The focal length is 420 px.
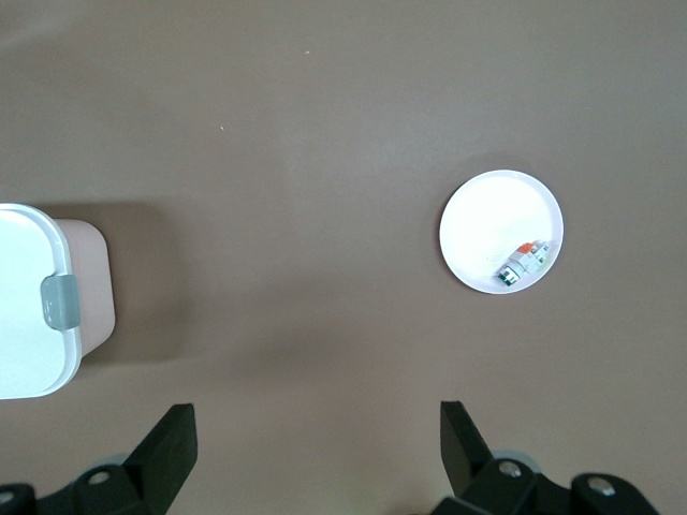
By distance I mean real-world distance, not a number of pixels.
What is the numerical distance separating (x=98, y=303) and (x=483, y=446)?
609 millimetres

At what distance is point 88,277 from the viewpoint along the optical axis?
1.834ft

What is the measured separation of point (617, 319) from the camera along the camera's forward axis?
64.8 cm

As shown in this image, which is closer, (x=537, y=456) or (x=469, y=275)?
(x=469, y=275)

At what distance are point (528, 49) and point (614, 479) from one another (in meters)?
0.649

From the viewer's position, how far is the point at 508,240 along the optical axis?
0.629m

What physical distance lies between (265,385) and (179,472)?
1.815ft

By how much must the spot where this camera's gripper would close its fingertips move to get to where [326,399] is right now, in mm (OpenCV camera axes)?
(-20, 167, 504)

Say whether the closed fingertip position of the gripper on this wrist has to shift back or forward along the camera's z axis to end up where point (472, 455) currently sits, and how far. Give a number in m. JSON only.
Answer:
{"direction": "back", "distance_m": 0.050}

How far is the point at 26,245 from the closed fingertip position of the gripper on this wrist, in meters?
0.490

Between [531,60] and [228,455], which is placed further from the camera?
[228,455]

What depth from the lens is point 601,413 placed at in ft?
2.192

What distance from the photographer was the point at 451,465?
0.134 metres

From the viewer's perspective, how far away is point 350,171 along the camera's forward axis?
62.3 centimetres

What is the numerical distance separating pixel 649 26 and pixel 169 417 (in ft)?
2.552

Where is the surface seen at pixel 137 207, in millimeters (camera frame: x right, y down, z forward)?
(-318, -79, 631)

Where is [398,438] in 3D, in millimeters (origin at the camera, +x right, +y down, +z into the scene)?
(86, 293, 676)

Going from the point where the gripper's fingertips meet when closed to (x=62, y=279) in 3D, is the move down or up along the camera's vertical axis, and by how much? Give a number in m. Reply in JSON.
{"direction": "up", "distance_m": 0.036}

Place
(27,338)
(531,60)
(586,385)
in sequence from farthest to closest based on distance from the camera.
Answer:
(586,385)
(531,60)
(27,338)

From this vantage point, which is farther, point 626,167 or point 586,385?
point 586,385

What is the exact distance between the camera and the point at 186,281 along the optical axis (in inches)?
25.41

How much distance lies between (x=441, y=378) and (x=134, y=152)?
1.930 feet

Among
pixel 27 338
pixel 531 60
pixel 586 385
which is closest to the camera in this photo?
pixel 27 338

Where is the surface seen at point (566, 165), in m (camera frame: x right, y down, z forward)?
(0.331, -0.140, 0.619)

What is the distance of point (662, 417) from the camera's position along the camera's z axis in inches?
26.30

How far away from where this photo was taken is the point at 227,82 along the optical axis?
0.608m

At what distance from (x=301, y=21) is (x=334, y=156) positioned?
197 mm
